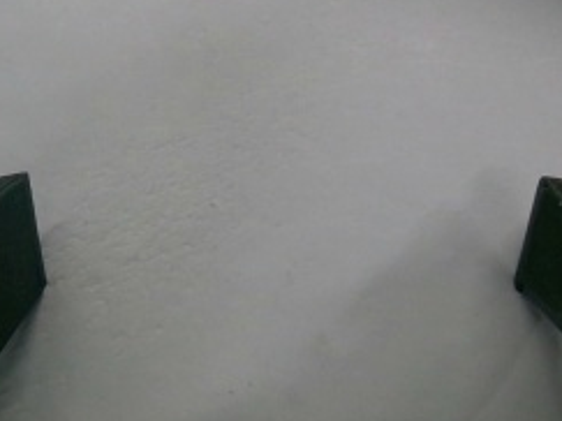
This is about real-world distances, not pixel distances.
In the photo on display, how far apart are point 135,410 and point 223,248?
0.110 ft

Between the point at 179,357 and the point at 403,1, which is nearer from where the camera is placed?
the point at 179,357

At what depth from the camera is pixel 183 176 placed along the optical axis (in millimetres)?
105

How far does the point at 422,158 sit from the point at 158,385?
0.235 feet

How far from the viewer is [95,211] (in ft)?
0.330

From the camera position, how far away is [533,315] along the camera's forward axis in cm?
10.0

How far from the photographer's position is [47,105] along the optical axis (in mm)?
109

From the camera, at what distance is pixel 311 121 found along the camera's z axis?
11.3 cm

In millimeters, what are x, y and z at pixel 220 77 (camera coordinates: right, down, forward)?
(-14, -31, 116)

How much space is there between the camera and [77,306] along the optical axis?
0.093 m

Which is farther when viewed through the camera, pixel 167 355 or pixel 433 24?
pixel 433 24

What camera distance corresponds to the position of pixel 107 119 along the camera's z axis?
0.358ft

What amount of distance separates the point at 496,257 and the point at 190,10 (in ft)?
0.298

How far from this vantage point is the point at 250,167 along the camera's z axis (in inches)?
4.23

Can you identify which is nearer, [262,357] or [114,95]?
[262,357]

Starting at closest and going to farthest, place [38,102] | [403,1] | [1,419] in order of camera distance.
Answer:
[1,419] → [38,102] → [403,1]

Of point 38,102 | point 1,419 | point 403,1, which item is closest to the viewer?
point 1,419

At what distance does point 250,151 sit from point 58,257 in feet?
0.148

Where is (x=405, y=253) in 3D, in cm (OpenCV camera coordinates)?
(2.5, 0.9, 10.2)

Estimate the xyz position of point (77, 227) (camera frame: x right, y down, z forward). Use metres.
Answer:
(-0.041, 0.004, 0.099)

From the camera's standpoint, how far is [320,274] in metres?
0.099

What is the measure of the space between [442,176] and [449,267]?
0.067ft

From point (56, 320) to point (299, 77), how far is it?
0.074 metres
